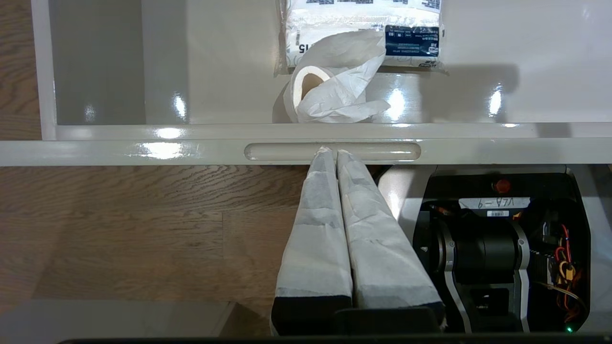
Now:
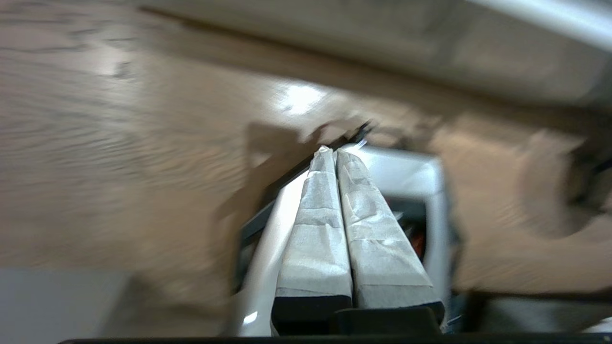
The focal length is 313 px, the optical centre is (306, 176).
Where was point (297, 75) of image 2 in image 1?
hidden
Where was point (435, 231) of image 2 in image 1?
[596, 215]
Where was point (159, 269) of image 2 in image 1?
[263, 296]
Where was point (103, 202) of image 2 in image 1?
[207, 229]
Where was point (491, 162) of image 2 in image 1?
out of view
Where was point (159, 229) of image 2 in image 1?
[259, 253]
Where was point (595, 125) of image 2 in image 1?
out of view
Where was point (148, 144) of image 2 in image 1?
[242, 168]
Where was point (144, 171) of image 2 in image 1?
[240, 195]
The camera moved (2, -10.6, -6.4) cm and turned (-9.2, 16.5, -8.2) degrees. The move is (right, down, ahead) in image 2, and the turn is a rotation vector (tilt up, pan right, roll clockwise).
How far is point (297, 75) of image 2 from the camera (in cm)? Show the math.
Same point in image 1: hidden, so can't triangulate
Depth ≈ 85.0 cm
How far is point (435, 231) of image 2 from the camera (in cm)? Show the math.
Same point in image 1: (596, 215)
Lens distortion: small
Without the rotation = (596, 215) rotated by (9.2, -16.5, 8.2) degrees = (455, 189)
Shift in y = 189 - 231 = -42 px
Pixels from centre = 189 - 176 = 13 px
Depth = (focal length · move down - pixels from centre · move ahead) / shift = (313 · (-10.6) - 13 · (-6.4)) / (-42) = (-3317.8 - (-83.2)) / (-42) = -3234.6 / (-42) = 77.0 cm
